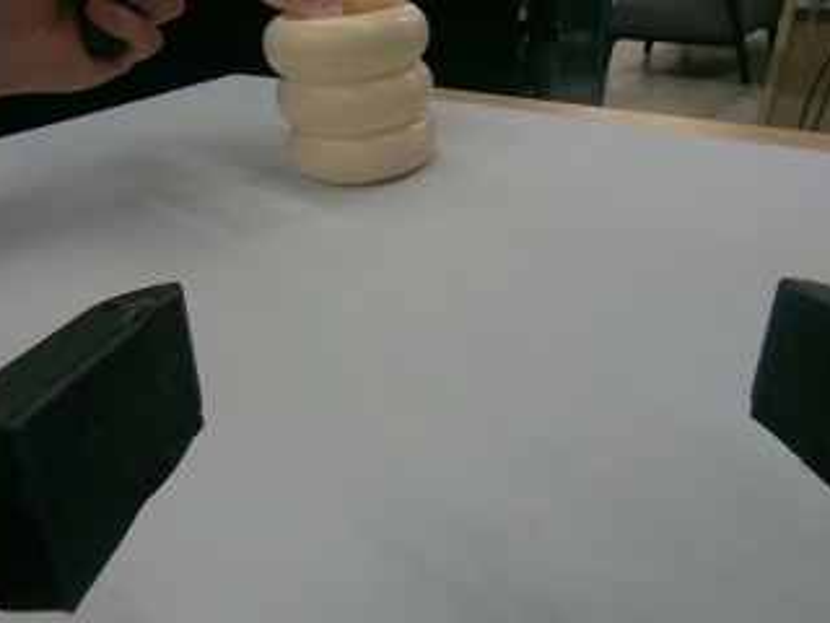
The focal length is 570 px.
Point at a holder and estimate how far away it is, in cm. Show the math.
Pixel: (354, 92)
Endpoints: (279, 96), (432, 87)
Span in pixels = √((432 − 279)² + (96 − 87)²) = 153 px
Actual span ≈ 9.6 cm
Depth = focal length × actual span ÷ span in pixels = 570 × 9.6 ÷ 153 = 35.8 cm
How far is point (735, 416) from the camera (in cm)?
18.3
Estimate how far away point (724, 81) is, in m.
3.017
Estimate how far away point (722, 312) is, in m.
0.229
